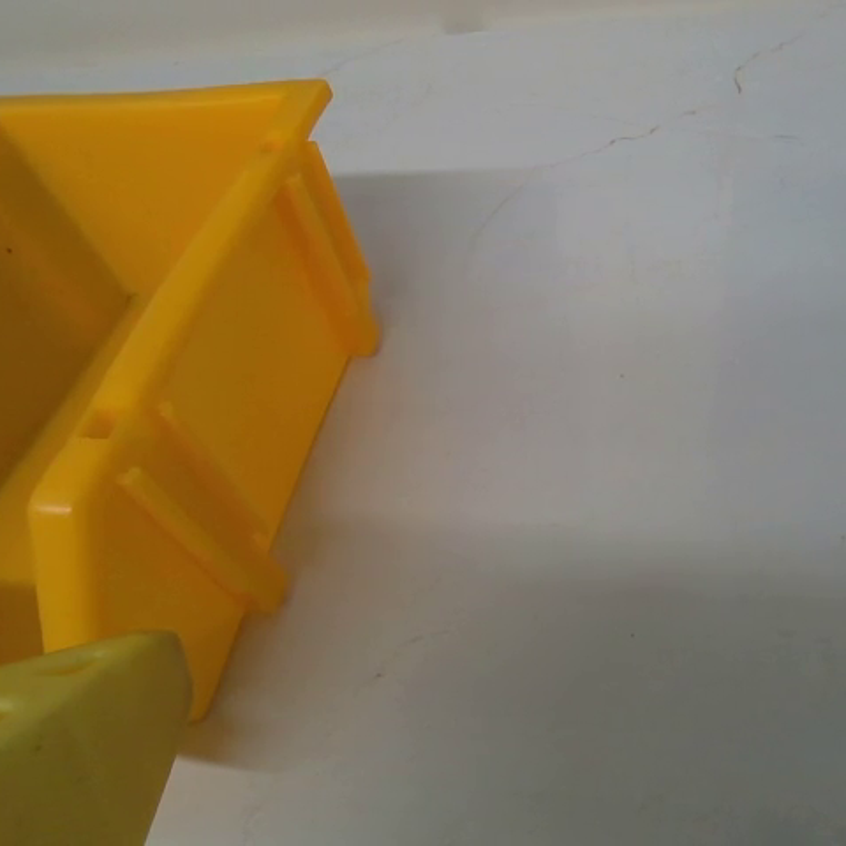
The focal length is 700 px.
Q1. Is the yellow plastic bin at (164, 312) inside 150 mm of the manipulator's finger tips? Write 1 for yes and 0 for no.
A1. 1

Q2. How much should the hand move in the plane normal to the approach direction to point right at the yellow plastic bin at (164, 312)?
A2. left: 73 mm, up: 30 mm

